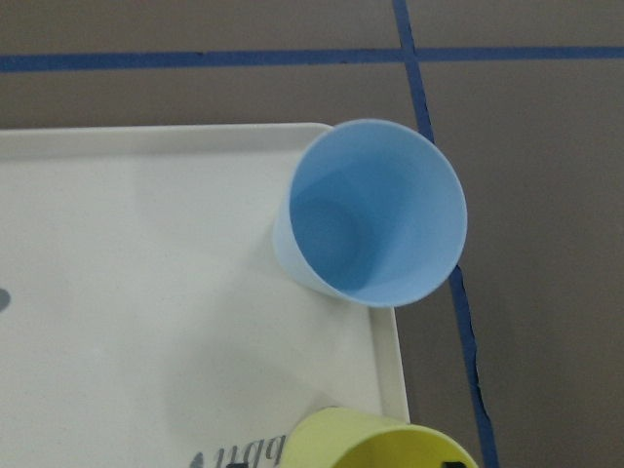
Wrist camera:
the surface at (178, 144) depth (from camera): 0.238m
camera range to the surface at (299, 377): 0.237m
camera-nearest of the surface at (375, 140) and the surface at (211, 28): the surface at (375, 140)
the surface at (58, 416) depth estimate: 0.207m
